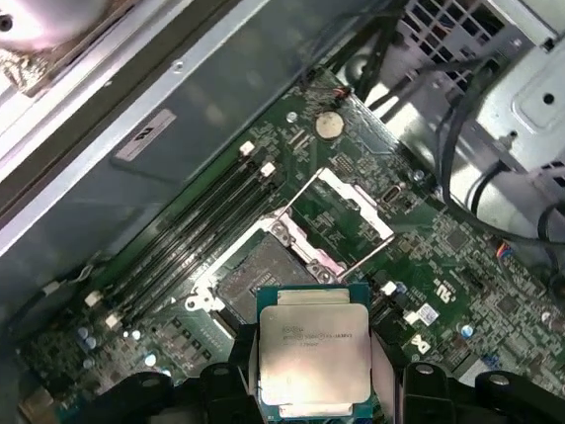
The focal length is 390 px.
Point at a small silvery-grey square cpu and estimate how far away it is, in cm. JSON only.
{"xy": [314, 347], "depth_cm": 15.2}
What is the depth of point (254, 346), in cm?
14.3
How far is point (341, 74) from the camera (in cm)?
30.4
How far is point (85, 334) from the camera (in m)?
0.27
